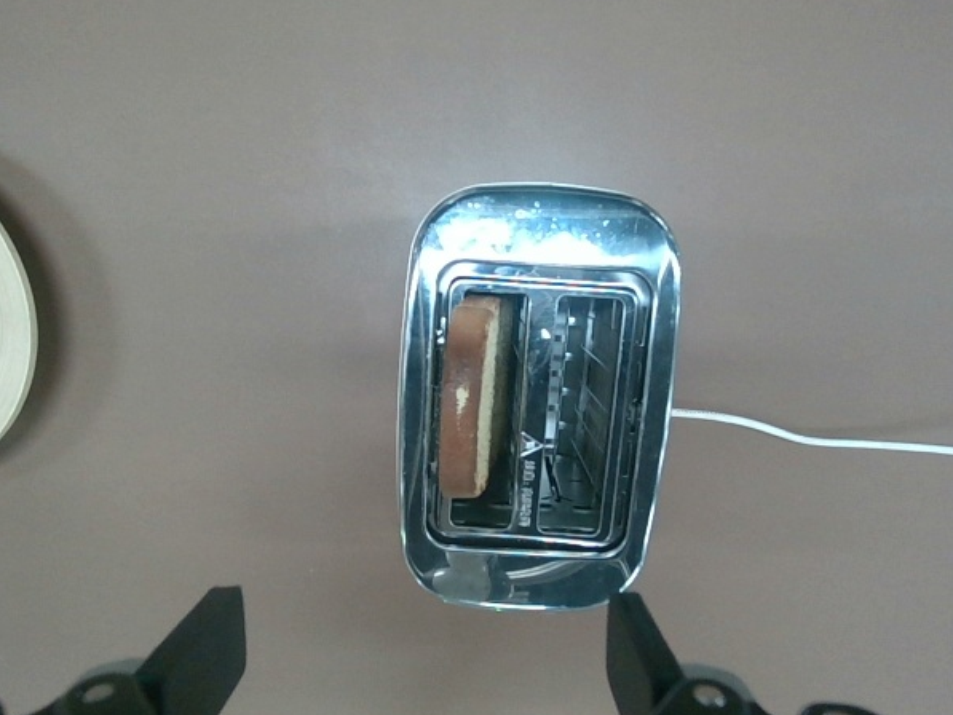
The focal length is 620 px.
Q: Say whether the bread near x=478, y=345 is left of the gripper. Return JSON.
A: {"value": false}
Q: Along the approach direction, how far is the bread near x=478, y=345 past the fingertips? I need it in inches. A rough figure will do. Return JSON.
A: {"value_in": 6}
